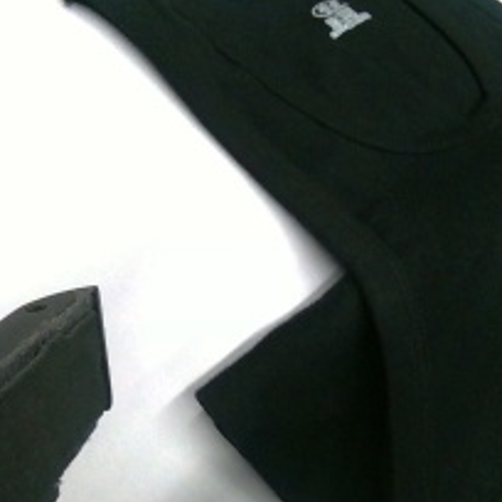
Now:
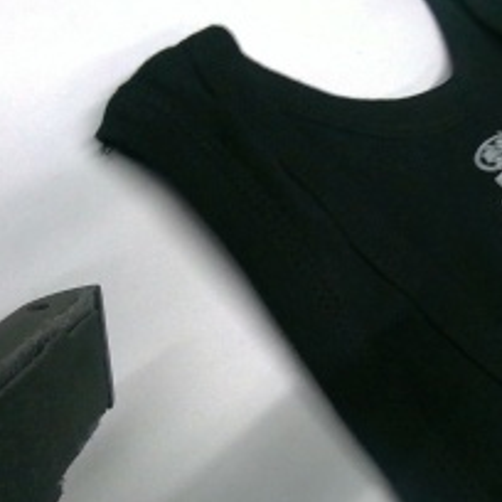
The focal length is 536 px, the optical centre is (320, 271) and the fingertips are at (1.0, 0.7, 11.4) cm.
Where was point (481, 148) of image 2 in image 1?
[316, 5]
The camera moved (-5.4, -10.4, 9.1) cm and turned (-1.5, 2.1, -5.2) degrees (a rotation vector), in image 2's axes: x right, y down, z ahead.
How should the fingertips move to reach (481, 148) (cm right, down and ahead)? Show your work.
Same point in image 1: (316, 5)
Lens distortion: small
Without the rotation = (316, 5) rotated by (1.5, -2.1, 5.2) degrees = (321, -13)
Parallax in y = -13 - 148 = -161 px
Pixels from centre = -13 - 271 = -284 px
Depth = (focal length · move down - pixels from centre · move ahead) / parallax = (536 · (-10.4) - (-284) · 9.1) / (-161) = (-5574.4 - (-2584.4)) / (-161) = -2990 / (-161) = 18.6 cm
Right of the camera = (x - centre x) · depth / focal length = (481 - 320) · 18.6 / 536 = 5.6 cm
Down from the camera = (y - centre y) · depth / focal length = (148 - 271) · 18.6 / 536 = -4.3 cm
From the fingertips = (right, down, depth) - fingertips = (5.6, -4.3, 18.6) - (1.0, 0.7, 11.4) = (4.6, -5.0, 7.2) cm
Between the fingers? no
